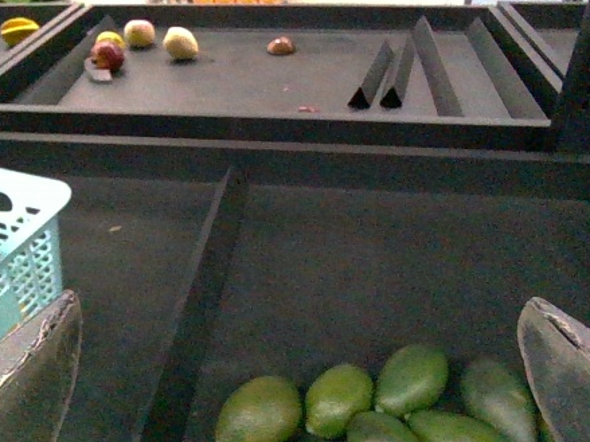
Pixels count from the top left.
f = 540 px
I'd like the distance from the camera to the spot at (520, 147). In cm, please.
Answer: 92 centimetres from the camera.
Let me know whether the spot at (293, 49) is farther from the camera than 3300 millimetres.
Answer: no
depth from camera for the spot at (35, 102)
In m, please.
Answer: Close to 1.10 metres.
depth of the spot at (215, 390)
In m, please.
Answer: I'd say 0.56 metres.
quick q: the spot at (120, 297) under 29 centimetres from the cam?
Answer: no
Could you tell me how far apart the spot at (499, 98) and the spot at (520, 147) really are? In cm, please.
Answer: Just about 25 centimetres.
